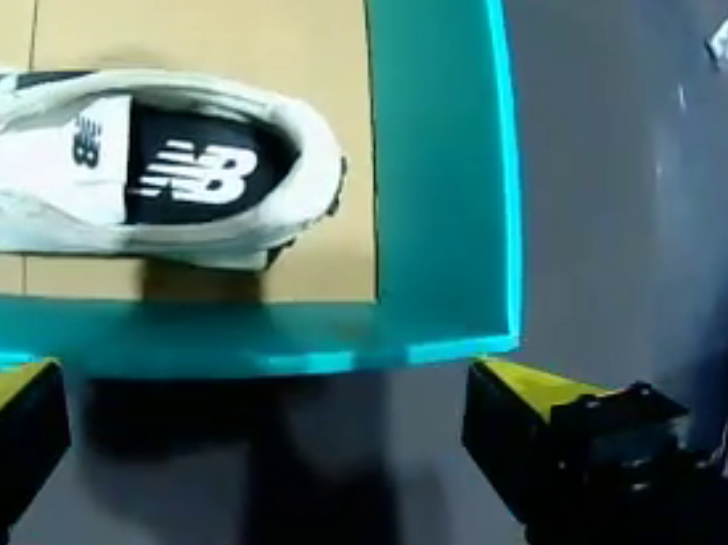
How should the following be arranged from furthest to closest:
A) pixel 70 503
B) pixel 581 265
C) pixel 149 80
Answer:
1. pixel 581 265
2. pixel 70 503
3. pixel 149 80

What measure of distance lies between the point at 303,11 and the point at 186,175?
0.143m

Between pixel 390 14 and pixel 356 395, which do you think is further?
pixel 356 395

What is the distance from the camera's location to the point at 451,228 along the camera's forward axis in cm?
26.4

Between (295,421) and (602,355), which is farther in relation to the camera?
(602,355)

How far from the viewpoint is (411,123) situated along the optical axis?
292mm

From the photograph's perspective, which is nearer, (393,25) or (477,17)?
(477,17)

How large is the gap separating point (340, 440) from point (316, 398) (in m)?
0.035

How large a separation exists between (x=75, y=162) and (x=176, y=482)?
214 mm

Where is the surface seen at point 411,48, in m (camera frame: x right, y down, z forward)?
(0.028, -0.119, 0.286)

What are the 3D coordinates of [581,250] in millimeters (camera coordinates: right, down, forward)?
(169, -12, 415)

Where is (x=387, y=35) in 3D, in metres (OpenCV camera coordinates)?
(0.017, -0.138, 0.310)

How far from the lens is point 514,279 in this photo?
22.6 cm

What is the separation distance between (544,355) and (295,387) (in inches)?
7.44

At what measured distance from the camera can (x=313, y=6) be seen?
322 millimetres

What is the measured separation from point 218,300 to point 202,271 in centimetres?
1.9

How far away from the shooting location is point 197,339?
0.682 ft

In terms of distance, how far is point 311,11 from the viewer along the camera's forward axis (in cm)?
32.2

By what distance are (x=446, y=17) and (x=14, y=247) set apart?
22.4cm

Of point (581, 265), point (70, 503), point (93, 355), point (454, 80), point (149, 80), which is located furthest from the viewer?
point (581, 265)

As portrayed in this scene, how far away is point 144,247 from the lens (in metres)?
0.210

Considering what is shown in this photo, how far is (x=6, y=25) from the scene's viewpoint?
0.254m

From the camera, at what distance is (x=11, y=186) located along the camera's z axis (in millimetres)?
183
